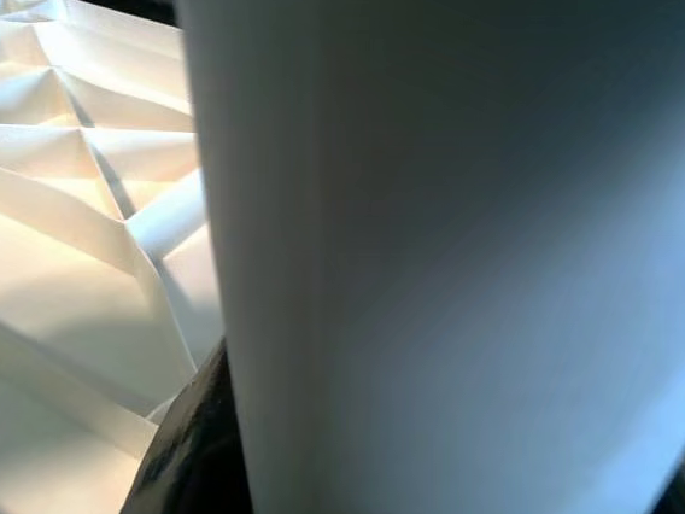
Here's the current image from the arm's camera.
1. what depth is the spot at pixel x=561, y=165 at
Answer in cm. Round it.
4 cm.
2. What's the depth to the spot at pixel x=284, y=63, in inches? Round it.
2 in.
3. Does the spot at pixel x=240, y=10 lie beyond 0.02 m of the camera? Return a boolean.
True
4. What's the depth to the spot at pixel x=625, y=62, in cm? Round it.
4 cm.
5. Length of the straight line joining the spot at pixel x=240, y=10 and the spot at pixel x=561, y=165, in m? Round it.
0.03 m.
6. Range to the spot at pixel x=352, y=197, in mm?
48 mm.
